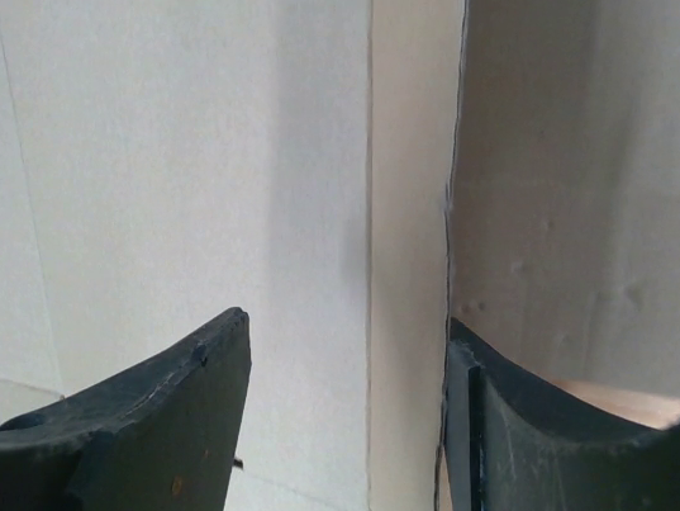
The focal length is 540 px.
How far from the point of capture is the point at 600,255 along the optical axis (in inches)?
6.56

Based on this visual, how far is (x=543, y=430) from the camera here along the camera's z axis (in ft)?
0.219

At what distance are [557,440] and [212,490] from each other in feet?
0.253

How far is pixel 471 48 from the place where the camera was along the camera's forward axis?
0.164 meters

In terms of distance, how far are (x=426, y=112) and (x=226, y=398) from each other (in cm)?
10.2

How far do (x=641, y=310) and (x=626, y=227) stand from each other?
0.089 ft

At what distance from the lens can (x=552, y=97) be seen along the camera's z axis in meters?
0.160

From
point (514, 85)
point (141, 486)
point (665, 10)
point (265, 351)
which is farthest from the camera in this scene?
point (265, 351)

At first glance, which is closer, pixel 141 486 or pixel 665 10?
pixel 141 486

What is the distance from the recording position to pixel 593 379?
17.8 centimetres

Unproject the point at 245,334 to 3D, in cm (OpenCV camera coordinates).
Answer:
(-2.4, 2.0, 14.2)

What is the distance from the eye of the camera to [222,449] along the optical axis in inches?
4.69

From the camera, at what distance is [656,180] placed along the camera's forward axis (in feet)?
0.508

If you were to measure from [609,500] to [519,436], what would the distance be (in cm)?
2.1

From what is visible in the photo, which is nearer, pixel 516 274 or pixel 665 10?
pixel 665 10

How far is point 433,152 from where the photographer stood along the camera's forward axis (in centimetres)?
16.9

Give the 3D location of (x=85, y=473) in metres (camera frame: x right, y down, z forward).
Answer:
(-0.029, 0.025, 0.063)

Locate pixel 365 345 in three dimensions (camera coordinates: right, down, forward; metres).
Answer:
(0.009, 0.032, 0.193)

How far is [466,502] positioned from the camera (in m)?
0.094

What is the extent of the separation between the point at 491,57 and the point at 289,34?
6.4cm

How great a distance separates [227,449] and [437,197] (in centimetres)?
9.8

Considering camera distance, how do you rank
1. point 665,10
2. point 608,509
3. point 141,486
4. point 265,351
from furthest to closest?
point 265,351 → point 665,10 → point 141,486 → point 608,509

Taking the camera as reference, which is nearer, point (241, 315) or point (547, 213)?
point (241, 315)
